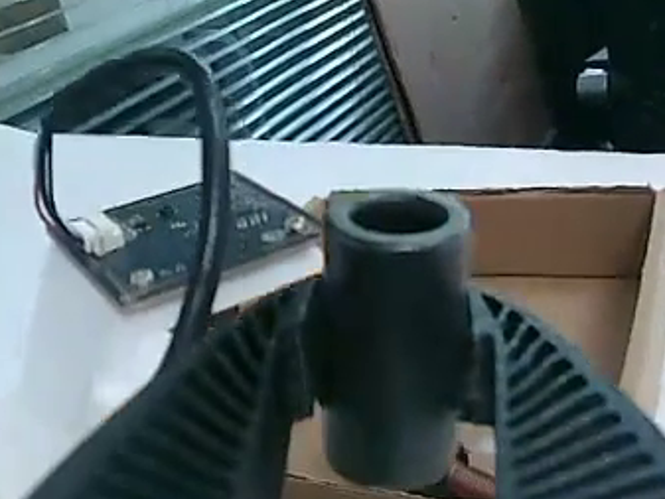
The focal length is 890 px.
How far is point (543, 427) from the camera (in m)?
0.097
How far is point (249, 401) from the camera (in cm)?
10.2
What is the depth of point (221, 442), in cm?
9.6
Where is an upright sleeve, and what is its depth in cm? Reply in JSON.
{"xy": [395, 259], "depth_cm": 11.0}
